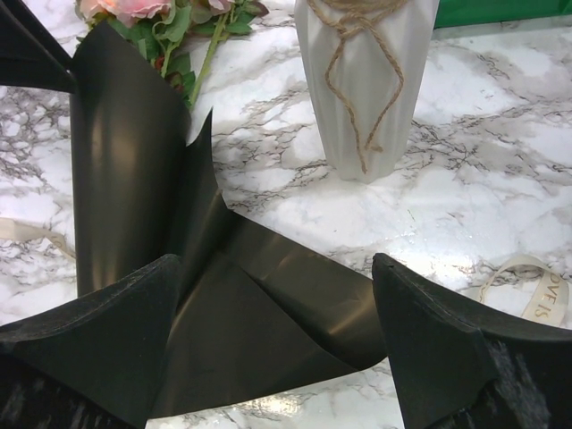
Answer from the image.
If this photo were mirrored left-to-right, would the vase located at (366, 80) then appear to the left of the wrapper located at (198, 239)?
Yes.
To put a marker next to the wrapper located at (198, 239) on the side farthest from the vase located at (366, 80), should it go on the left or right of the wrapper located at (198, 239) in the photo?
Left.
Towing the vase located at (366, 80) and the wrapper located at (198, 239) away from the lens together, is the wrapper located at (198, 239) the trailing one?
No.
